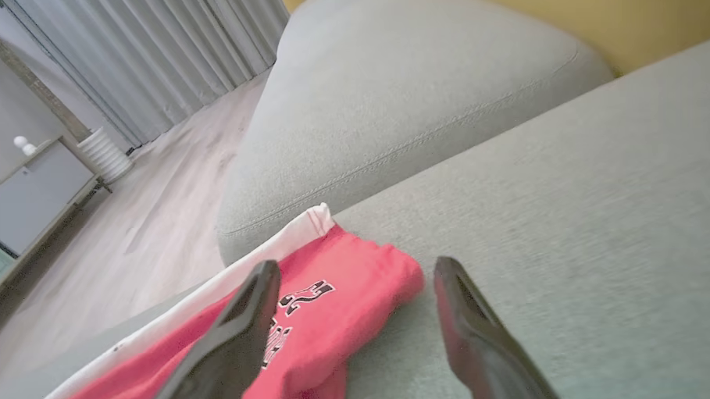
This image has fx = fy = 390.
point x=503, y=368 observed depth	7 cm
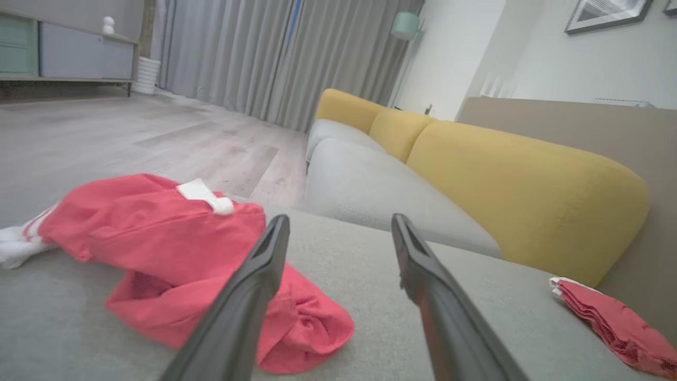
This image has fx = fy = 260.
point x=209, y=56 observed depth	313 cm
